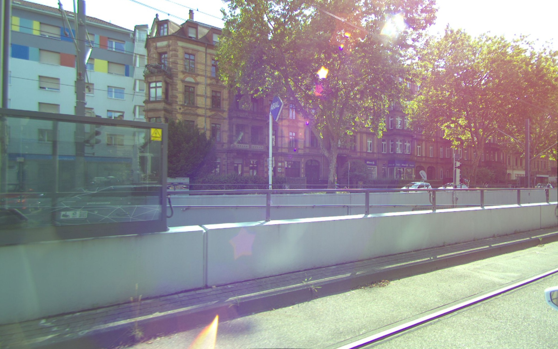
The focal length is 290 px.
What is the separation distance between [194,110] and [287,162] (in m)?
14.8

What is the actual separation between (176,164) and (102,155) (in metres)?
21.8

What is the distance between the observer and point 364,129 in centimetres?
4366

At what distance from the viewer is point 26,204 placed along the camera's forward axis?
261cm

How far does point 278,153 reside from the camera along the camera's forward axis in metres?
36.2

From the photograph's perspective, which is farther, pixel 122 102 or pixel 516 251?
pixel 122 102

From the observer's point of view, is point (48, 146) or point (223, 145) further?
point (223, 145)

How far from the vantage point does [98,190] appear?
2963 mm

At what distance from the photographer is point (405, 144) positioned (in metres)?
46.9

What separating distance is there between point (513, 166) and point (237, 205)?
8072 centimetres

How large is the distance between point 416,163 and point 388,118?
10.9 m

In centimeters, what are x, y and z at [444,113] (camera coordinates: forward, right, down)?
(3128, 1783, -665)

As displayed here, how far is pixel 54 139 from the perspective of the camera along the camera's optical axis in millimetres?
2757

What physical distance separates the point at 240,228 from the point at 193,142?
14966mm

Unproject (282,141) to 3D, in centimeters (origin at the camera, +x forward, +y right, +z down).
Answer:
(3634, 21, -423)

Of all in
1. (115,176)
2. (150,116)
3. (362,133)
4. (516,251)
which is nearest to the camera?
(115,176)

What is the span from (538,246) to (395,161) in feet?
132

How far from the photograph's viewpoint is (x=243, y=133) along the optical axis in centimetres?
3346

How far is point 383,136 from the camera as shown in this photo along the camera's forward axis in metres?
45.8

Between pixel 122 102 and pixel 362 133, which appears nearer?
pixel 122 102

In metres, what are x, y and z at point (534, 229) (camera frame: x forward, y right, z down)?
(7.99, 7.09, 1.41)

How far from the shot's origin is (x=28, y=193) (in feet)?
8.88

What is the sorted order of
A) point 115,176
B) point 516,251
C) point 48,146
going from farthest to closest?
1. point 516,251
2. point 115,176
3. point 48,146
